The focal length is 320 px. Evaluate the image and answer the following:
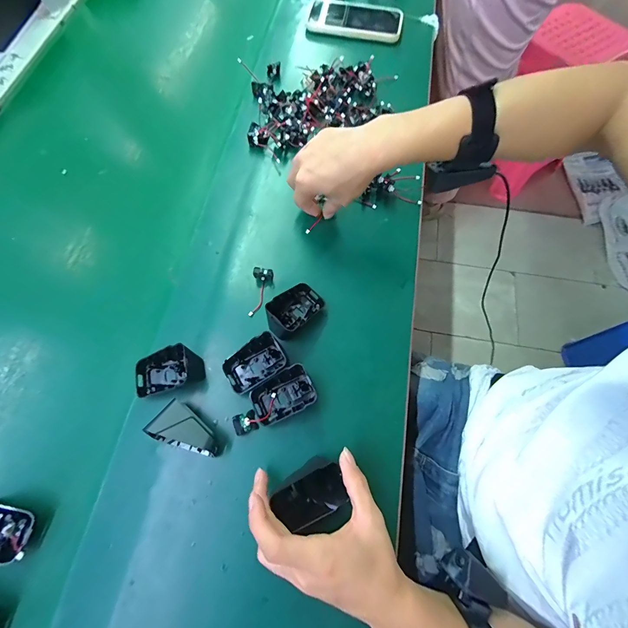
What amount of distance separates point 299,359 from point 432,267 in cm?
102.8

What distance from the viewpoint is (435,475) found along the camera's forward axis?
411 millimetres

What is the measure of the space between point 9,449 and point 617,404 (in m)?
0.575

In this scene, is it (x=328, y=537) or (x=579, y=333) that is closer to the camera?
(x=328, y=537)

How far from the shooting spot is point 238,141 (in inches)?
19.42

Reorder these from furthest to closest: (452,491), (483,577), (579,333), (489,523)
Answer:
(579,333) → (452,491) → (489,523) → (483,577)

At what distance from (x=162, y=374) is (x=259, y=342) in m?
0.116

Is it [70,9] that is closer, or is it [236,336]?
[236,336]

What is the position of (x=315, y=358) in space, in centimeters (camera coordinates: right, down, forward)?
(0.2, 5.2, 37.8)

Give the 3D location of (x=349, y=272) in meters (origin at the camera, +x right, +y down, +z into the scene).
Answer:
(0.047, -0.055, 0.418)

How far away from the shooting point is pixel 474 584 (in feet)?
0.964

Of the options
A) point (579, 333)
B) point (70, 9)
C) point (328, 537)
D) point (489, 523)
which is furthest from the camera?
point (579, 333)

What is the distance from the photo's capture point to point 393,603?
25.3 cm

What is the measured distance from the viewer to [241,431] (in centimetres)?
33.4

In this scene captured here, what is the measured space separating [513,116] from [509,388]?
31.6cm

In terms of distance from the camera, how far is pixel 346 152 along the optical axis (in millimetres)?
326

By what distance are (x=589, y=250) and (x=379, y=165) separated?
1382 mm

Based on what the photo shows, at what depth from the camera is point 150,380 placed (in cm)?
35.2

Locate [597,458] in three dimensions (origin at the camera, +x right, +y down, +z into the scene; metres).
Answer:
(0.238, 0.121, 0.267)

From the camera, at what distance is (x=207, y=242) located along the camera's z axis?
0.435m

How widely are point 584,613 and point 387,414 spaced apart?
20.9 cm

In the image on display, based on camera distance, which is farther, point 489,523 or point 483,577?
point 489,523

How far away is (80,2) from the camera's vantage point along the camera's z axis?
0.661 metres
